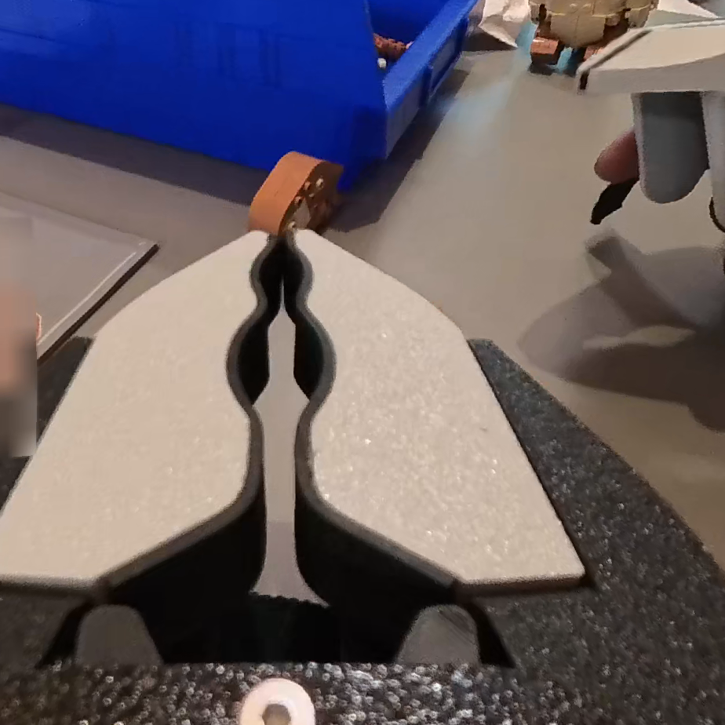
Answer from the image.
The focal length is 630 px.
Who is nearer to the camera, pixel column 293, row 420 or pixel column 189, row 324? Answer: pixel column 189, row 324
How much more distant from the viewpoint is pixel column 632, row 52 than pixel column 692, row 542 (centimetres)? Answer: ~10.8 centimetres
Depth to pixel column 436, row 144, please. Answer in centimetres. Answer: ~35.3 centimetres
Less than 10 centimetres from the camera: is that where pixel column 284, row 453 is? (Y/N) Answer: N
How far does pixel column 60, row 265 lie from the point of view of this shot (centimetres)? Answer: ~25.7 centimetres
